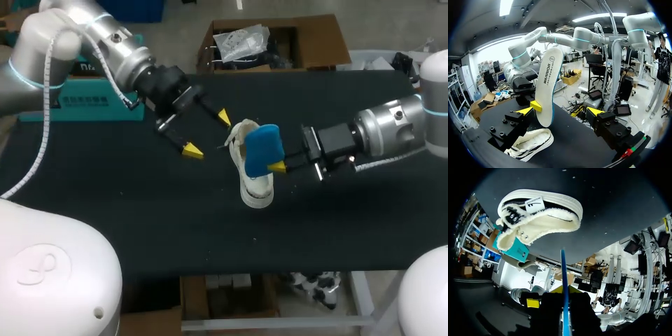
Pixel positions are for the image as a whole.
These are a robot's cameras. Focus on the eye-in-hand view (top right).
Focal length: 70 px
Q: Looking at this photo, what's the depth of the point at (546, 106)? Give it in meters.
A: 0.194 meters
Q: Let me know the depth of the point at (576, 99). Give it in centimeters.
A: 168.3 centimeters
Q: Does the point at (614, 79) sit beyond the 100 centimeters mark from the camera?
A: No
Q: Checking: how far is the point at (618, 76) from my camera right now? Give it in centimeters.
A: 68.5 centimeters
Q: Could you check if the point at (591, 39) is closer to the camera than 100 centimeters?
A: Yes
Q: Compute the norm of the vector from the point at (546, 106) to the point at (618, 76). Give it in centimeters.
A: 88.0 centimeters
